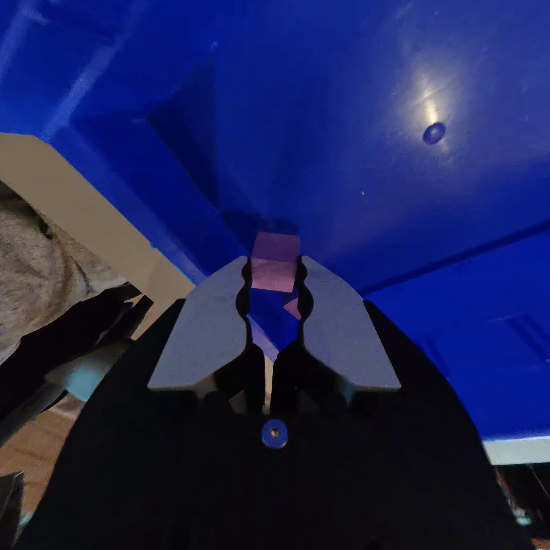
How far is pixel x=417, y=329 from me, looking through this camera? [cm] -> 14.9 cm
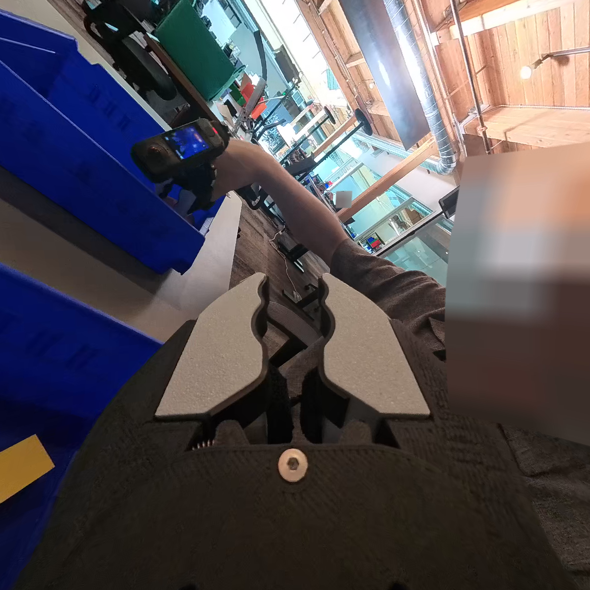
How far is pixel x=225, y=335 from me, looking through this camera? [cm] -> 8.6 cm
